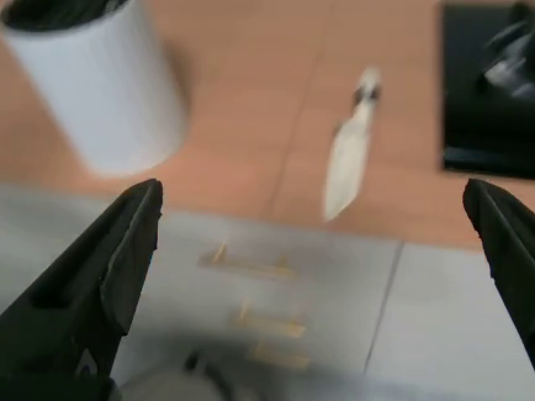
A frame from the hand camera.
Planning a pinch grasp: is the knife near column 349, row 163 narrower than the 20 mm finger gap?
a: Yes
b: No
b: No
How far apart are the knife near column 349, row 163 and the holder near column 95, row 78 in real space, point to point?
a: 625 mm
b: 1340 mm
c: 2873 mm
d: 291 mm
d: 291 mm
